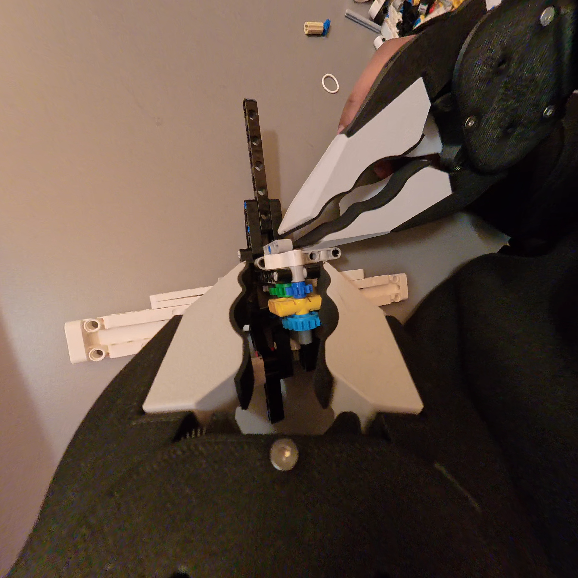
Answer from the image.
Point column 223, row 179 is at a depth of 18 centimeters.
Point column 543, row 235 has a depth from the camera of 24 centimeters.
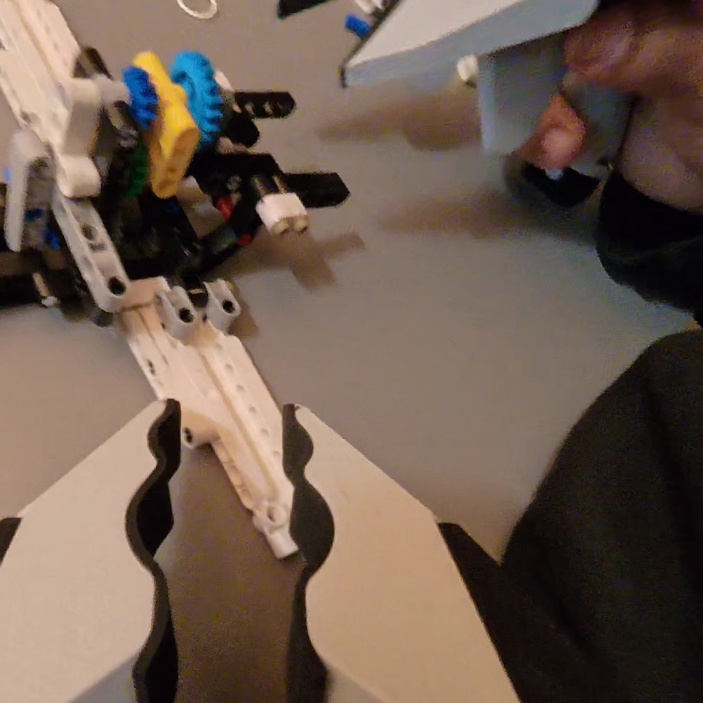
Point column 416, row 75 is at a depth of 25 centimeters.
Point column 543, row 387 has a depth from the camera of 25 centimeters.
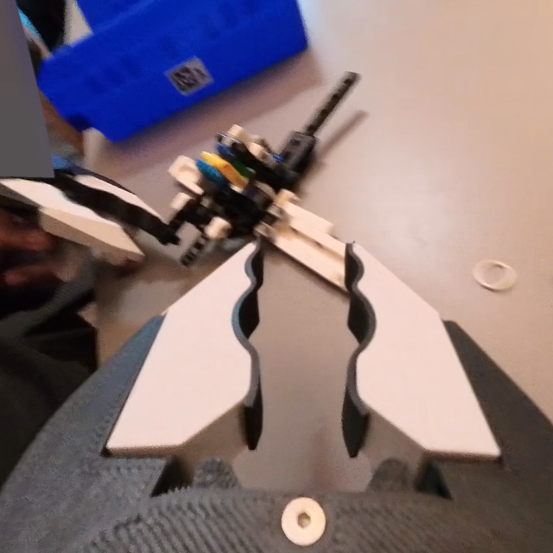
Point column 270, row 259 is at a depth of 25 centimeters.
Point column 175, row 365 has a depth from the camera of 8 centimeters.
